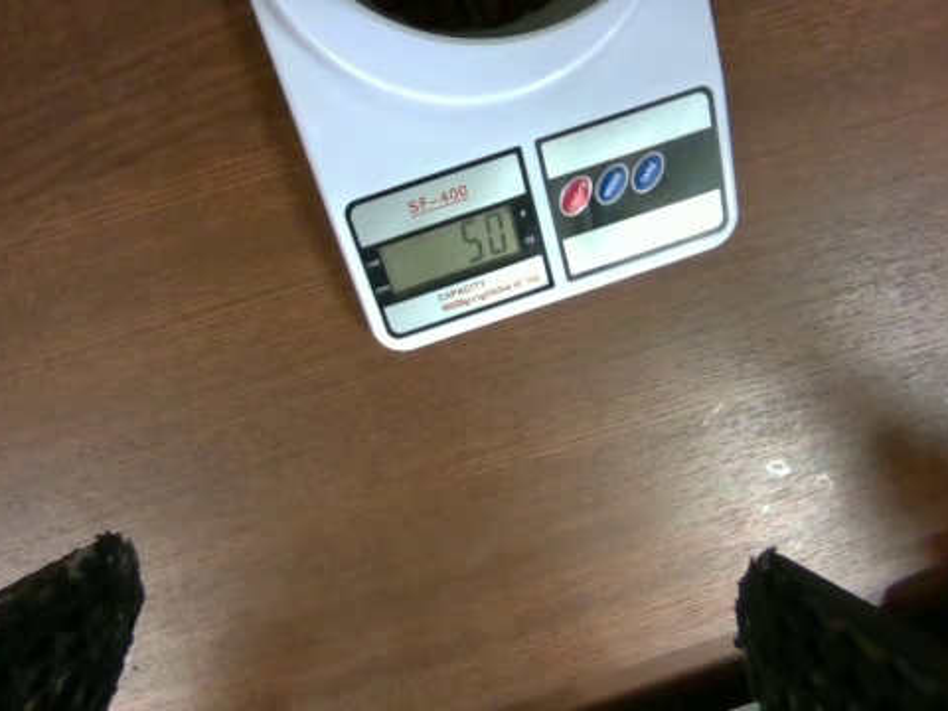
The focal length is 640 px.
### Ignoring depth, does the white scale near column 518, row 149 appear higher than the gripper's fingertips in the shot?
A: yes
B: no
A: yes

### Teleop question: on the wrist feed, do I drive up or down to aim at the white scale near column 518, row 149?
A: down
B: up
B: up

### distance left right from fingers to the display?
0.8cm right

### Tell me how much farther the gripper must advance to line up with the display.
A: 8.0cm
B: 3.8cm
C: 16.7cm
C: 16.7cm

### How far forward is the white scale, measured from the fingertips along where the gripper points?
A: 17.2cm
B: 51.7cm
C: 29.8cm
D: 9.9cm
A: 17.2cm

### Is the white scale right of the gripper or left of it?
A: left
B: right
B: right

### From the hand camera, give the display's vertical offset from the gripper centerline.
0.3cm up

